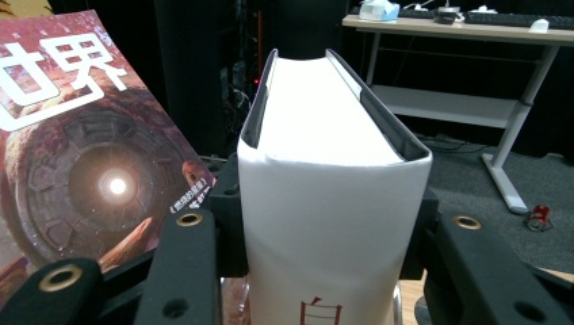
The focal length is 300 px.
From the look of it, the white book located at (325,203) is 6.3 cm from the camera.
distance from the spot at (121,113) to the white book located at (325,203) is roughly 17.5 cm
The depth gap between the spot at (406,266) and the farther reddish cover located at (81,156) is 8.0 cm.
The z-distance from the camera to the spot at (420,91) is 154.3 cm.
